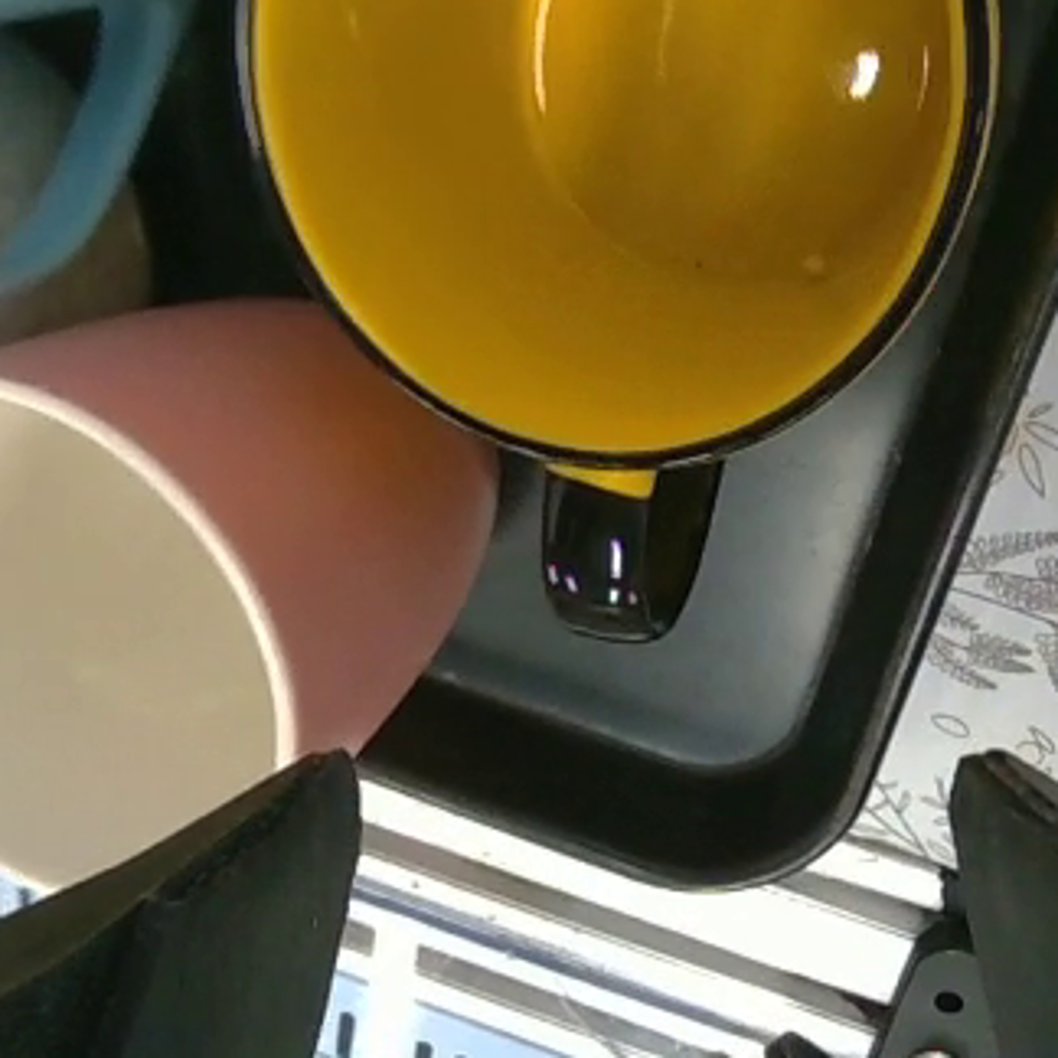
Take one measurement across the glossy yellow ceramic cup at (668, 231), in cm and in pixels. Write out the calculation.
Real size ≈ 8.1 cm
Edge pixels: (292, 231), (955, 231)
Size in pixels = 955 - 292 = 663 px
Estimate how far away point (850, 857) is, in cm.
27.9
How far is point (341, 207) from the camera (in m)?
0.164
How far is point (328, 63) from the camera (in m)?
0.161
